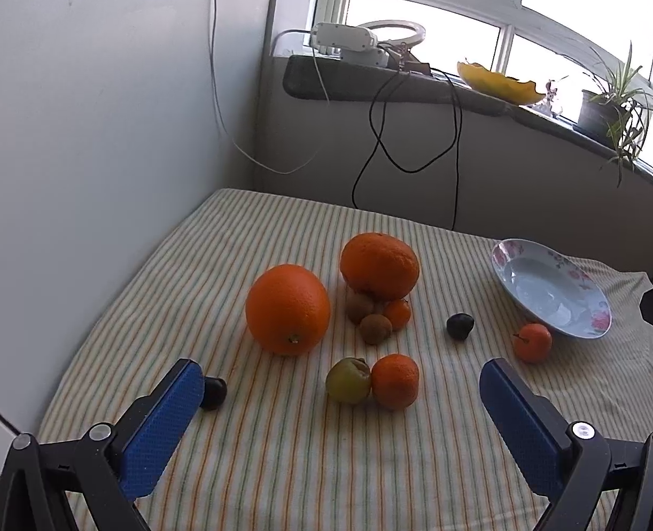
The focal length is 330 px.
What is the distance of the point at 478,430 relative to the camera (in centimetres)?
20.5

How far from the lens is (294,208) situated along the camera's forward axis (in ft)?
1.430

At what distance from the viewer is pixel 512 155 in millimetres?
556

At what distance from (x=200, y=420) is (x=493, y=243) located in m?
0.435

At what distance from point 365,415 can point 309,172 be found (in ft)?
1.713

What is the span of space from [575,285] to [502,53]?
1190 millimetres

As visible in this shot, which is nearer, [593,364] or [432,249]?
[593,364]

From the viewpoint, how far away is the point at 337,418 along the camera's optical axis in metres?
0.210

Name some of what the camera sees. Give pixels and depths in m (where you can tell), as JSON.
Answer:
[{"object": "green apple", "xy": [348, 380], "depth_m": 0.208}, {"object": "white wall panel", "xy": [55, 125]}, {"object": "striped cloth", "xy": [296, 472], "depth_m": 0.174}, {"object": "small tangerine", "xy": [397, 313], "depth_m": 0.285}]

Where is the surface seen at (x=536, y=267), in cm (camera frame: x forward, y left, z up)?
(37.5, -28.1, -0.2)

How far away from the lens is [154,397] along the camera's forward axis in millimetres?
79

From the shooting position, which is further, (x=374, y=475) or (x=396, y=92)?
(x=396, y=92)

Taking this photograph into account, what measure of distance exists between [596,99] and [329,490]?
820 millimetres

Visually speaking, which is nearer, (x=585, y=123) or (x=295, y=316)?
(x=295, y=316)

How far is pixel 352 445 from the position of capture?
0.193 m

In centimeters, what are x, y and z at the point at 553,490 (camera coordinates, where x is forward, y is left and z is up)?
(5.0, -5.3, -5.4)

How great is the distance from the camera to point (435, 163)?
0.594 meters

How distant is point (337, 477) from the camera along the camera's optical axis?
174mm
